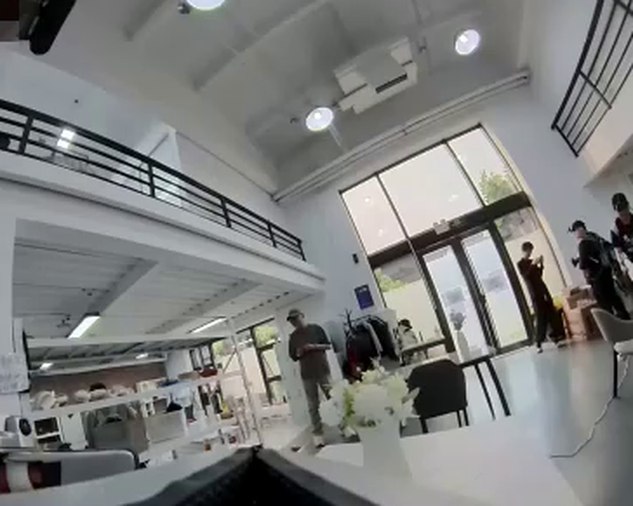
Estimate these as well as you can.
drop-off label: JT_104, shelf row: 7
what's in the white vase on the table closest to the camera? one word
flowers
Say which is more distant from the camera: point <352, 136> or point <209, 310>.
Point <352, 136>.
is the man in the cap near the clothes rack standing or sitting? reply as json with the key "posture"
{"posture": "standing"}
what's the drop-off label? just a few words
JT_104
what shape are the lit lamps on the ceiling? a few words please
round, like discs
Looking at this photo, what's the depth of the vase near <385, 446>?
0.35 m.
